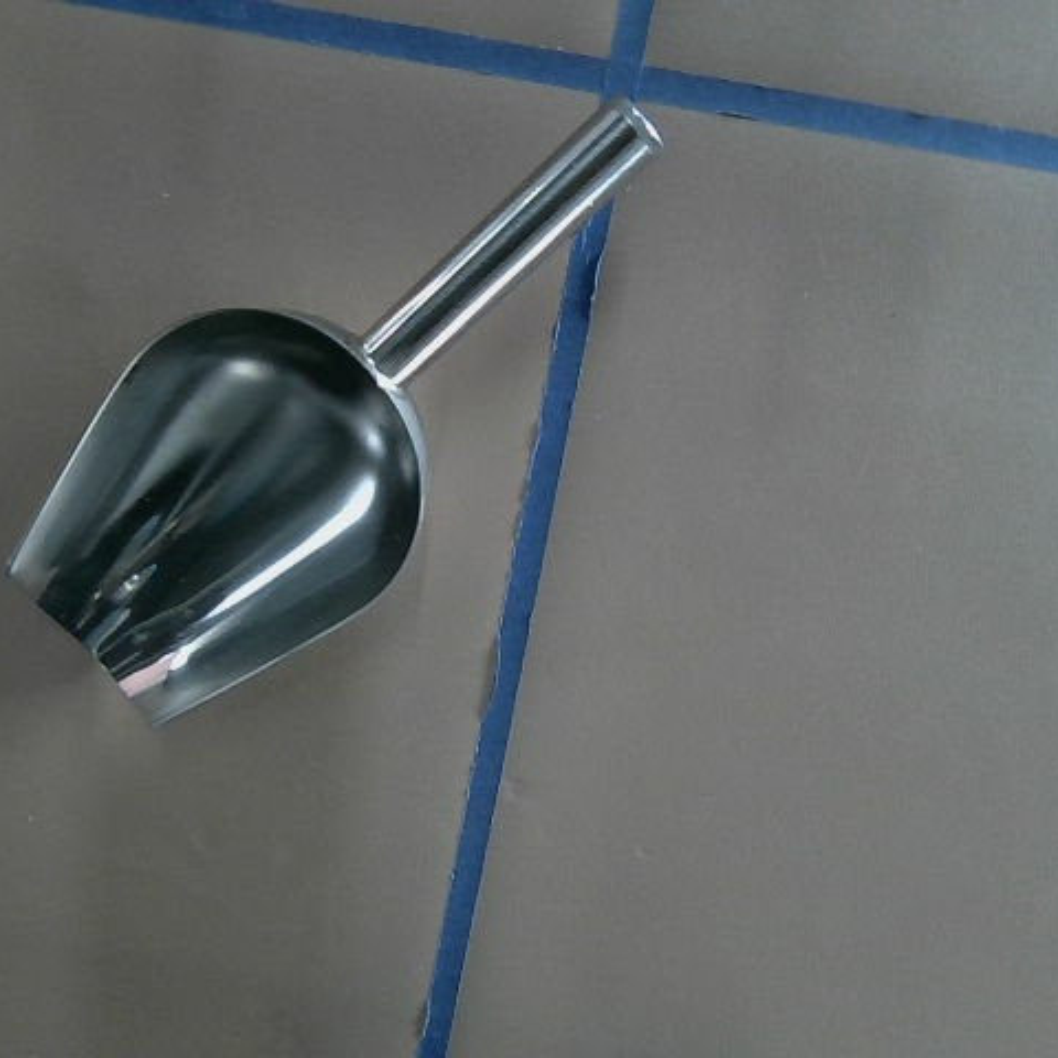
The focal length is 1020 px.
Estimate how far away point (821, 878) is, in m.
0.347
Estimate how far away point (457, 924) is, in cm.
35.8
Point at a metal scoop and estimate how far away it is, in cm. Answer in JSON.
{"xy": [236, 501], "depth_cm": 30.4}
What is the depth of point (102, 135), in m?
0.319
